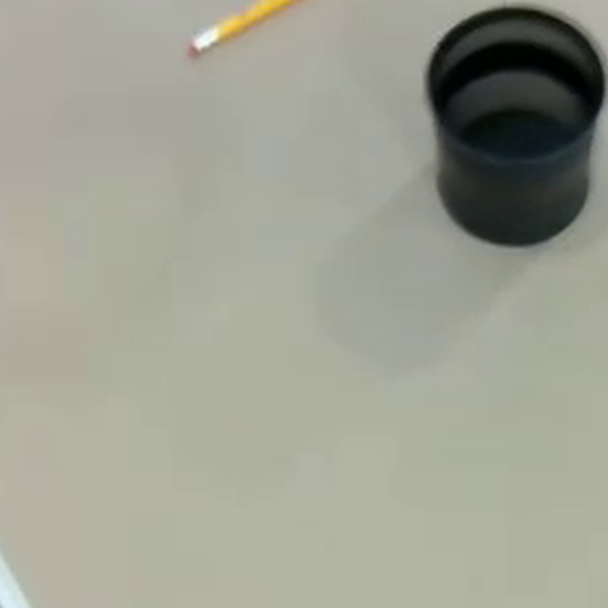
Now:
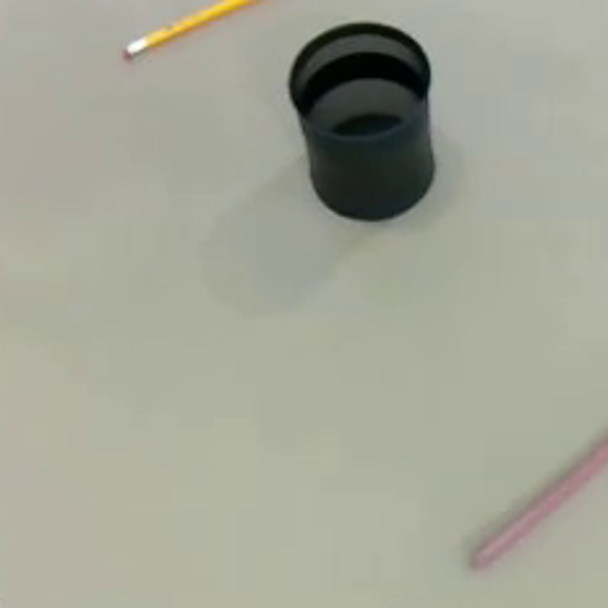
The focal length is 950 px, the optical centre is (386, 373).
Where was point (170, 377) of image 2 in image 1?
[297, 453]
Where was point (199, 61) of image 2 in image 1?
[283, 52]
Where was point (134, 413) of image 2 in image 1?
[256, 501]
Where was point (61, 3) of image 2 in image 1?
out of view
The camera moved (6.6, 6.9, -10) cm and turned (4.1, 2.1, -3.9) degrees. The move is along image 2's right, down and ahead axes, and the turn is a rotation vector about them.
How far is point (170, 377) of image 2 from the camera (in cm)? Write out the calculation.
In image 1: (297, 453)
Lens distortion: small
Corrected for the turn = (297, 453) rotated by (-4.1, -2.1, 3.9) degrees = (253, 515)
Parallax in y = 515 - 377 = 138 px
Pixels from centre = 515 - 373 = 142 px
Depth = (focal length · move down - pixels from centre · move ahead) / parallax = (950 · 6.9 - 142 · (-10)) / 138 = (6555 - (-1420)) / 138 = 7975 / 138 = 57.8 cm
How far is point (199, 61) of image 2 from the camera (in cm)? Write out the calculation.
In image 1: (283, 52)
Lens distortion: too large to triangulate
Depth ≈ 65.3 cm
